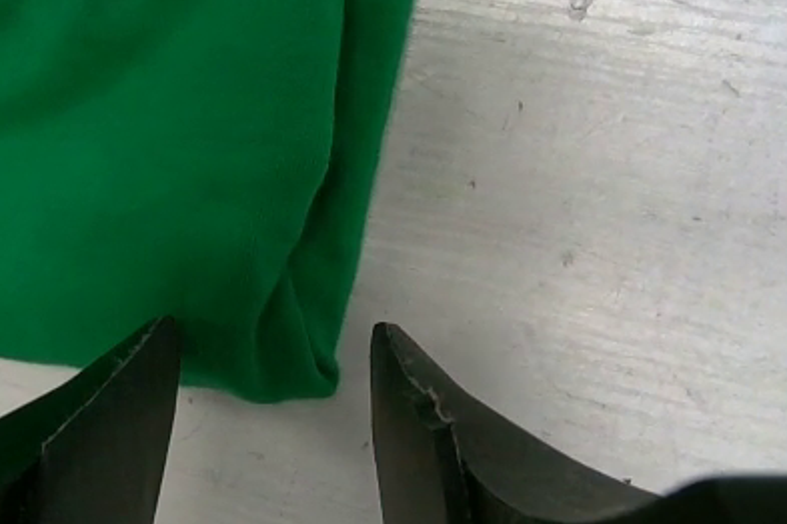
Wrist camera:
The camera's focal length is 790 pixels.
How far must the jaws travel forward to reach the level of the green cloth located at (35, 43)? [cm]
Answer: Only counting the approach direction, the green cloth located at (35, 43) is forward of the fingertip plane by 4.4cm.
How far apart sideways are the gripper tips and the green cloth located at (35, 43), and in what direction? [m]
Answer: Lining my fingers up with the green cloth located at (35, 43) takes a sideways move of 0.045m to the left.
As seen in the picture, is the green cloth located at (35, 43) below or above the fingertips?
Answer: The green cloth located at (35, 43) appears above the fingertips in the picture.
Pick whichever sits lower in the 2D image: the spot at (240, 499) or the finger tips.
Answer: In the 2D image, the spot at (240, 499) appears lower than the finger tips.
